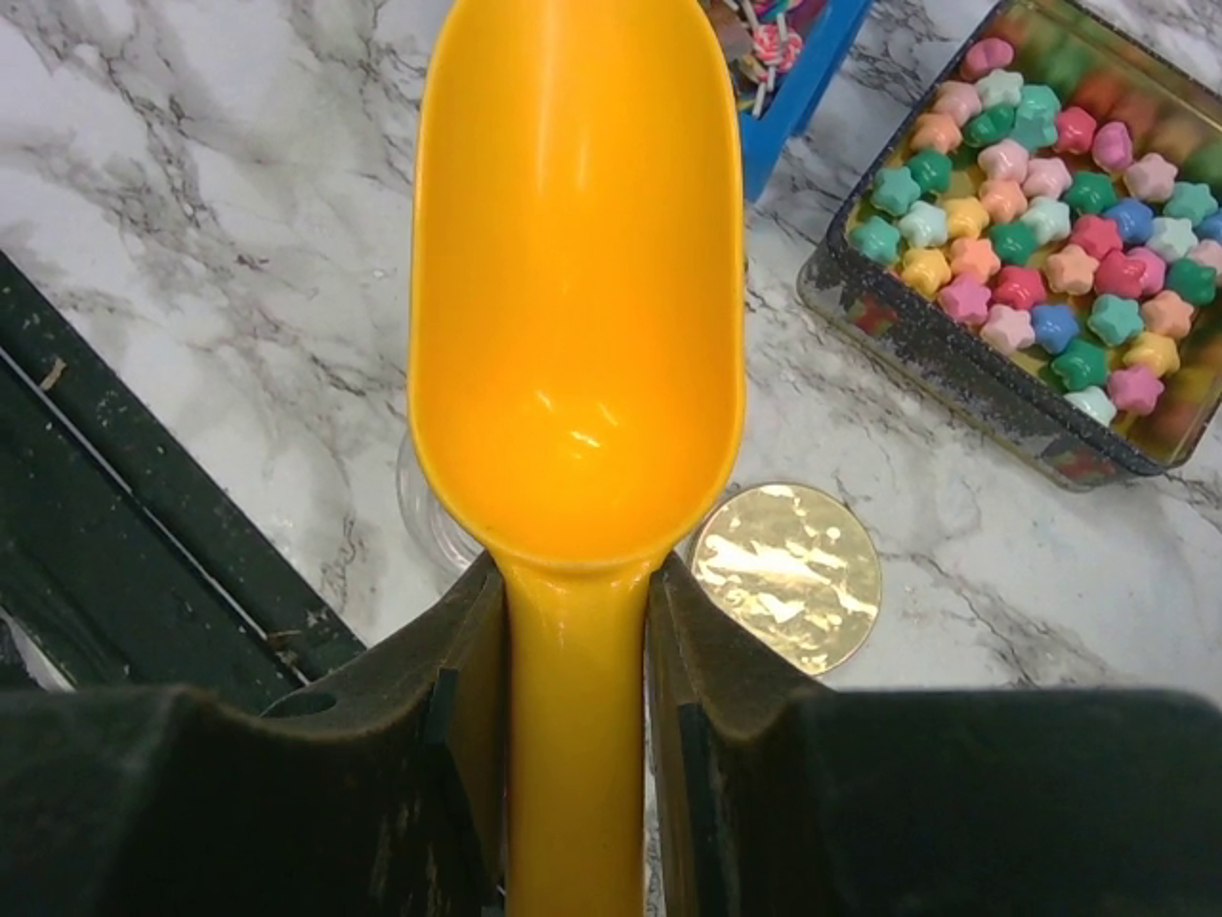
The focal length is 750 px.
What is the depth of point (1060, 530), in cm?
34.1
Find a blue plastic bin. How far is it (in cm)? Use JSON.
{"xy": [833, 33], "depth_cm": 27.1}
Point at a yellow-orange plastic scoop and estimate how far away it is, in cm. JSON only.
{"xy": [575, 362], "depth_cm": 14.1}
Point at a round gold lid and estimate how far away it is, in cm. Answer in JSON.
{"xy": [783, 558], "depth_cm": 31.9}
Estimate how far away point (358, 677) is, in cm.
8.3
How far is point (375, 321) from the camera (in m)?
0.339
